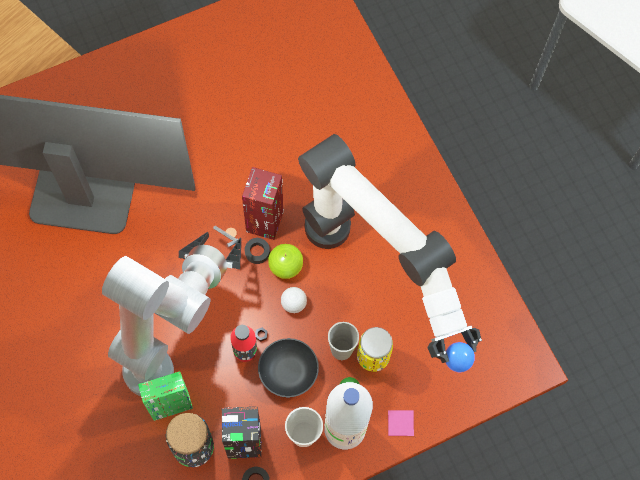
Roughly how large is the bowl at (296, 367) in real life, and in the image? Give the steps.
Physical size ≈ 12.8 cm
Opposite edges: (258, 367), (318, 367)
Apparent size = 318 − 258 = 60 px
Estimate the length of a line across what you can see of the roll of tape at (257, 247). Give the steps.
Physical size ≈ 5.7 cm
Opposite edges: (257, 238), (257, 263)
Apparent size = 263 − 238 = 25 px
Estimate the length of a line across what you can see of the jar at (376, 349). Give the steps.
Physical size ≈ 6.6 cm
Opposite edges: (359, 344), (390, 353)
Apparent size = √((390 − 359)² + (353 − 344)²) = 32 px
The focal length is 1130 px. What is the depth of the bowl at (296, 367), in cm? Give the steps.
Distance from the camera = focal length × physical size / apparent size = 1130 × 12.8 / 60 = 241.1 cm
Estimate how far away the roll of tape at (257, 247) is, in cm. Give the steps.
Distance from the camera = focal length × physical size / apparent size = 1130 × 5.7 / 25 = 257.6 cm
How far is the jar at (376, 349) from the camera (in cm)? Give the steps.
Distance from the camera = focal length × physical size / apparent size = 1130 × 6.6 / 32 = 233.1 cm
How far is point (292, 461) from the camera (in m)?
2.35
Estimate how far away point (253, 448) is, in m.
2.26
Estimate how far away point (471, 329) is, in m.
2.24
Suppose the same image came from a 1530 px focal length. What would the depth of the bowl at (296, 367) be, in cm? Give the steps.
Distance from the camera = focal length × physical size / apparent size = 1530 × 12.8 / 60 = 326.4 cm
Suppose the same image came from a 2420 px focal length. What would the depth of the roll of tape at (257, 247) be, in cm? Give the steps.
Distance from the camera = focal length × physical size / apparent size = 2420 × 5.7 / 25 = 551.8 cm
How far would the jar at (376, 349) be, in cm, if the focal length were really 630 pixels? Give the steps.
Distance from the camera = focal length × physical size / apparent size = 630 × 6.6 / 32 = 129.9 cm
